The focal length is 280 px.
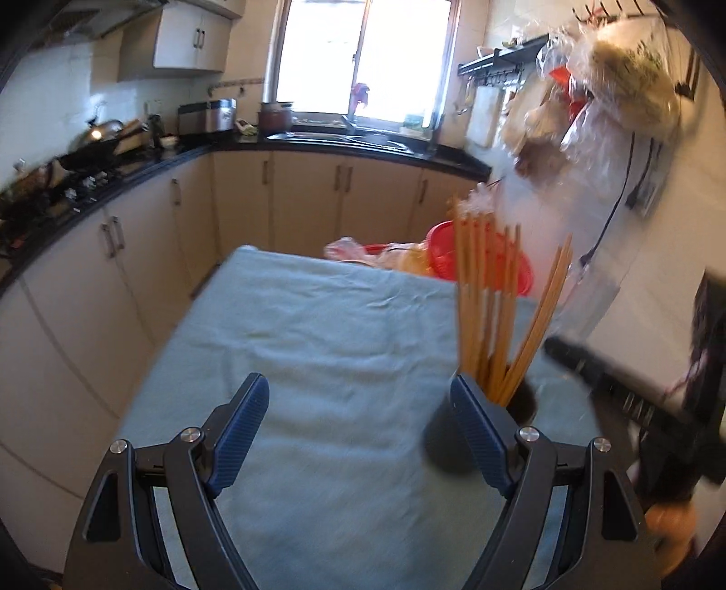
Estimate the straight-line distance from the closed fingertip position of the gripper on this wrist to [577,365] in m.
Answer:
0.146

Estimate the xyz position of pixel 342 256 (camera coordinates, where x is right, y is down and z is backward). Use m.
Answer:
(-0.055, -0.137, -0.828)

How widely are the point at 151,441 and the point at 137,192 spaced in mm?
960

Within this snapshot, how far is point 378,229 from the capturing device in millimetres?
1407

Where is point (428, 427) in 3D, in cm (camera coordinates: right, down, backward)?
(7.1, 13.3, -26.9)

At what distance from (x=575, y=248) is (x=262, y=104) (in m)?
1.688

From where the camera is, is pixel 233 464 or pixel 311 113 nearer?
pixel 233 464

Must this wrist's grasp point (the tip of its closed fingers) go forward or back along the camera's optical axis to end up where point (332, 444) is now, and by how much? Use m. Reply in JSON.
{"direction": "forward", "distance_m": 0.112}

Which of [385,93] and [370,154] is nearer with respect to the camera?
[370,154]

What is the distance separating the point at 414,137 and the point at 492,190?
73.2 cm

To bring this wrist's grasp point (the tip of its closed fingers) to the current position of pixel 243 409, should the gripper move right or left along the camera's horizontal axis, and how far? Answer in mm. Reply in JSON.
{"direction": "left", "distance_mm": 43}

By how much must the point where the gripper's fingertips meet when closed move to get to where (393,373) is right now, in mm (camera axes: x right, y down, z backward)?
(38, 49, -191)

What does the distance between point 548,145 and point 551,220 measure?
250mm

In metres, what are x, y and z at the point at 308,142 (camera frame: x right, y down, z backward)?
(-0.253, -0.765, -1.160)

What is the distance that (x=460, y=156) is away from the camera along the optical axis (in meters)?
1.452

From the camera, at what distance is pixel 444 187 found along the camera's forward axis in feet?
4.047

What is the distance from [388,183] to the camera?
124.6 cm

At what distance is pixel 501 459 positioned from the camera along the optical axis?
0.066 m

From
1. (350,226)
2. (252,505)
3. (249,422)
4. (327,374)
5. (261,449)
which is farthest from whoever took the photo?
(350,226)

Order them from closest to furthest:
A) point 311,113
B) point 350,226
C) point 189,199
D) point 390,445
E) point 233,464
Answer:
point 233,464 → point 390,445 → point 189,199 → point 350,226 → point 311,113

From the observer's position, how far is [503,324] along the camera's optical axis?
217mm

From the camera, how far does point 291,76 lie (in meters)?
1.361

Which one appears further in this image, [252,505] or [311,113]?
[311,113]

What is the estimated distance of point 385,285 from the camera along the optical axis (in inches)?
17.91

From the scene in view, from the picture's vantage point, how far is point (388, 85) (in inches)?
54.35

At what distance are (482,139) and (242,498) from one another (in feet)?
5.300

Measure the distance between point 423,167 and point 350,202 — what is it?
396 millimetres
